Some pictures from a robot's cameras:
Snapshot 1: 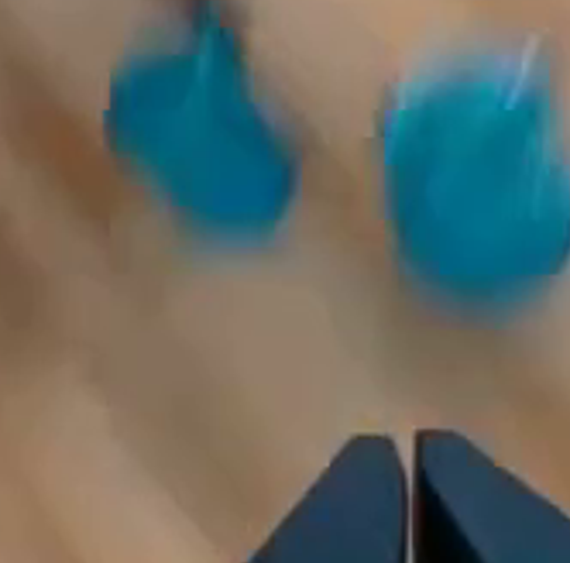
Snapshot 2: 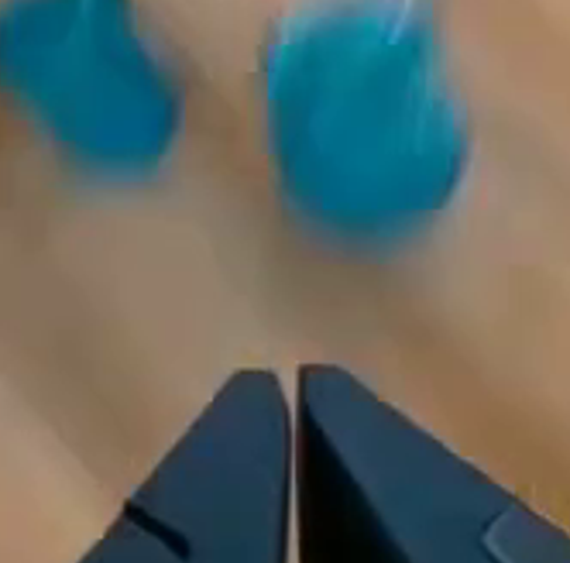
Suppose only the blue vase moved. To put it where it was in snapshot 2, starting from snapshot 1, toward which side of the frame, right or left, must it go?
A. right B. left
B
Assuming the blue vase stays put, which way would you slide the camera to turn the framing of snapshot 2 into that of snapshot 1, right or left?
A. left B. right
A
